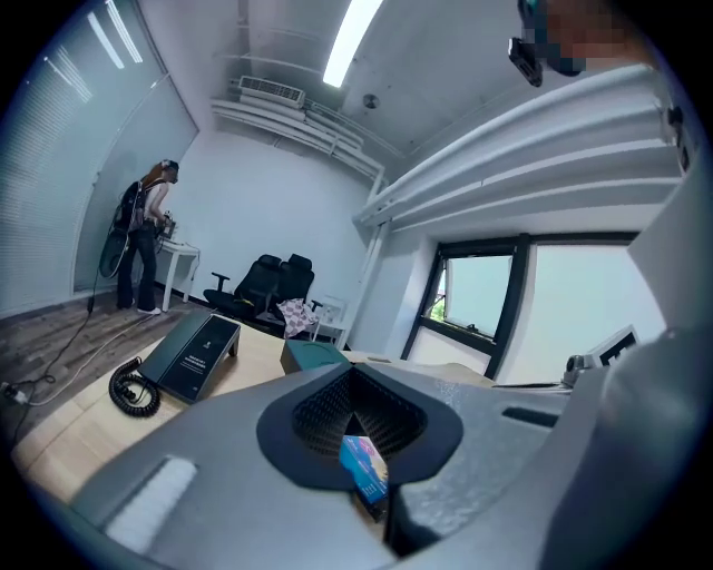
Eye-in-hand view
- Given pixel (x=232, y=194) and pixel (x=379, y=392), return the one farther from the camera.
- pixel (x=232, y=194)
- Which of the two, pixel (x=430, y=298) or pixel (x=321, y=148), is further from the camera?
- pixel (x=321, y=148)
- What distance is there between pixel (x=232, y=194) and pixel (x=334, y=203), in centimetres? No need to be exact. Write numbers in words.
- one hundred fifty-one centimetres
